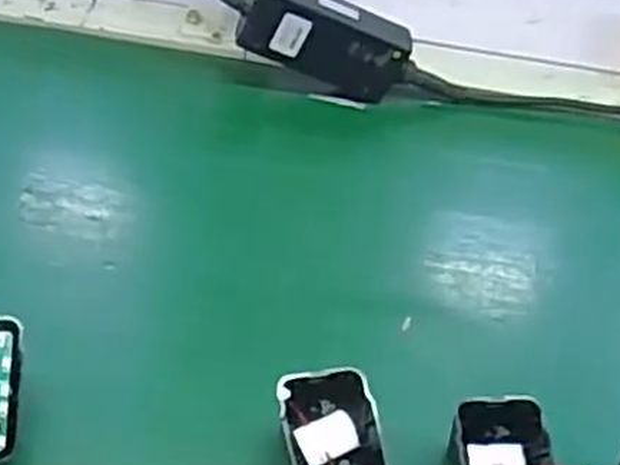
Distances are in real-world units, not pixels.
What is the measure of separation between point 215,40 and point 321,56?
0.10 metres

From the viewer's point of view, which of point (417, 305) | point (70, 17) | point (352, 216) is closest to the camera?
point (417, 305)

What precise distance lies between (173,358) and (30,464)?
9.8 cm

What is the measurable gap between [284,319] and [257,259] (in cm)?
5.3

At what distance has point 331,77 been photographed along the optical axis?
0.64 m

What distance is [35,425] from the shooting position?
0.43 meters

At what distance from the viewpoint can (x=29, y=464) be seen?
41.5 centimetres

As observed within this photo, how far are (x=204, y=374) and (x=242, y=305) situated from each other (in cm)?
5.8

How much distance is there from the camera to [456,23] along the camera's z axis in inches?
28.93

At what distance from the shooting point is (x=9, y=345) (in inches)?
16.57

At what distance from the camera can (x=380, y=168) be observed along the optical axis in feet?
2.06

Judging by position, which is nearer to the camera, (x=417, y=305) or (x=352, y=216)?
(x=417, y=305)

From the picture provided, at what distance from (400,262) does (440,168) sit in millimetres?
101

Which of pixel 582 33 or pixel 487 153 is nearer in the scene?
pixel 487 153

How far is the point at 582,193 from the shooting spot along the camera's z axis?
63.3cm

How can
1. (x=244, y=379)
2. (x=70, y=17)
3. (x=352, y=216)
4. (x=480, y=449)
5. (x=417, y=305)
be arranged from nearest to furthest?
1. (x=480, y=449)
2. (x=244, y=379)
3. (x=417, y=305)
4. (x=352, y=216)
5. (x=70, y=17)

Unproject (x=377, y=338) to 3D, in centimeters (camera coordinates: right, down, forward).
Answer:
(3.8, 6.1, 51.3)

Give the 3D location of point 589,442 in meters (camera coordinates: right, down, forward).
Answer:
(0.145, 0.109, 0.467)

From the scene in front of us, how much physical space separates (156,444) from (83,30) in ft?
1.18

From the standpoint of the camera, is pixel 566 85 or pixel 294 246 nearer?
pixel 294 246

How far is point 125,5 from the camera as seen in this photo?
69.4 centimetres

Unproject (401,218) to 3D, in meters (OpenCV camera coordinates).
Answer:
(0.061, -0.009, 0.598)

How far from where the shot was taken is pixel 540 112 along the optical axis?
667mm
